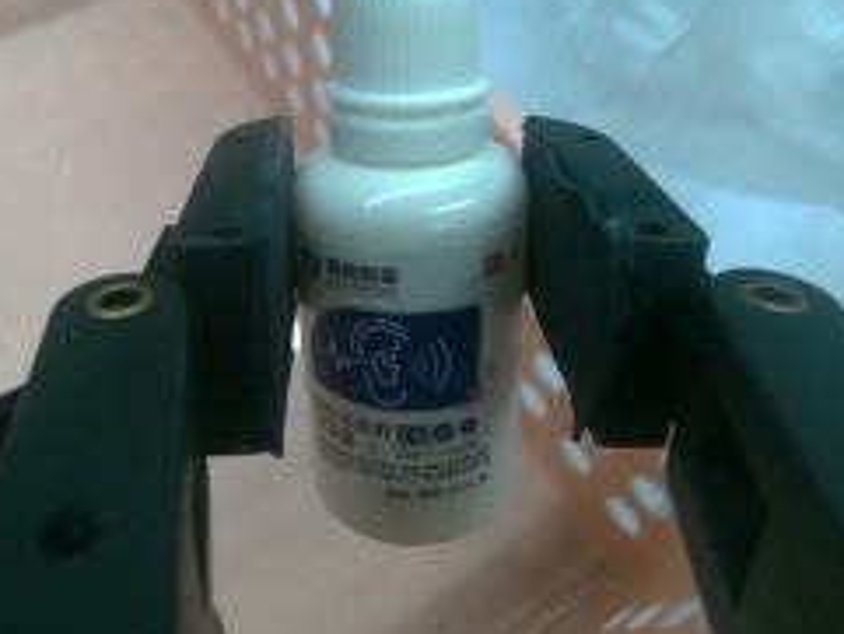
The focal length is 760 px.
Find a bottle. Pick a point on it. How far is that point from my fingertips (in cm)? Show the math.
Where the fingertips would meet: at (402, 199), depth: about 10.8 cm
Bottle: at (400, 246), depth: about 9.2 cm
Ahead = object depth - fingertip depth = 9.2 - 10.8 = -1.6 cm
Right of the fingertips: about -0.1 cm
Down from the fingertips: about 0.6 cm
Total distance = sqrt(ahead^2 + right^2 + down^2) = sqrt((-1.6)^2 + (-0.1)^2 + 0.6^2) = 1.7 cm
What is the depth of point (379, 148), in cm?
8.8
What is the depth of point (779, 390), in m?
0.06
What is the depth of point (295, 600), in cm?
16.8
